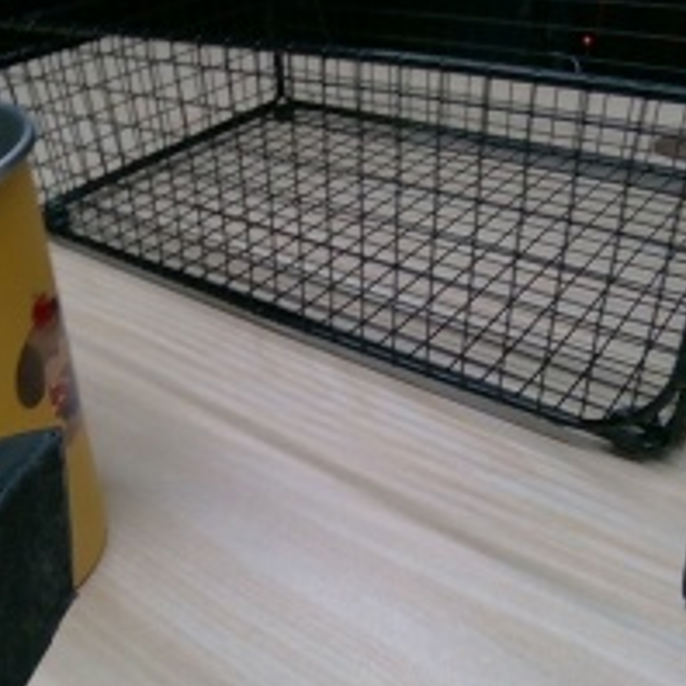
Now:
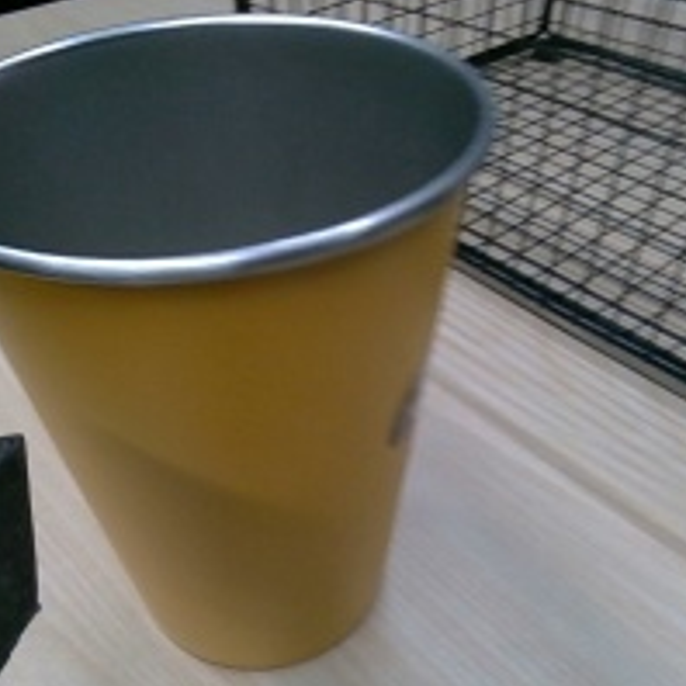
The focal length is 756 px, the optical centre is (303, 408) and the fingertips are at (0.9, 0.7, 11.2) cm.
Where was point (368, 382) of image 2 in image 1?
out of view
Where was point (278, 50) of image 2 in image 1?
out of view
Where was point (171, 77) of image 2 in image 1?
out of view
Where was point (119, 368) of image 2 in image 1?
out of view
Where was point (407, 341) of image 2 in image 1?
[12, 302]
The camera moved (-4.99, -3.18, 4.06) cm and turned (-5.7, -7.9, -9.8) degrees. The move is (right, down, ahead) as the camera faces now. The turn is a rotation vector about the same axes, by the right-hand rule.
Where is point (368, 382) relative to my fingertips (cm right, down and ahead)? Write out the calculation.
Same point in image 1: out of view, so can't triangulate
Depth ~ 10.7 cm
Right of the camera = (x - centre x) * depth / focal length = (368 - 303) * 10.7 / 756 = 0.9 cm
Down from the camera = (y - centre y) * depth / focal length = (382 - 408) * 10.7 / 756 = -0.4 cm
From the fingertips = (right, down, depth) - fingertips = (0.9, -0.4, 10.7) - (0.9, 0.7, 11.2) = (0.0, -1.1, -0.5) cm
Between the fingers? maybe
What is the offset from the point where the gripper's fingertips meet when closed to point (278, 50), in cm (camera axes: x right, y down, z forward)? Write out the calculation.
Same point in image 1: out of view, so can't triangulate
Depth ~ 13.8 cm
Right of the camera = (x - centre x) * depth / focal length = (278 - 303) * 13.8 / 756 = -0.5 cm
Down from the camera = (y - centre y) * depth / focal length = (50 - 408) * 13.8 / 756 = -6.5 cm
From the fingertips = (right, down, depth) - fingertips = (-0.5, -6.5, 13.8) - (0.9, 0.7, 11.2) = (-1.4, -7.2, 2.6) cm
Between the fingers? no
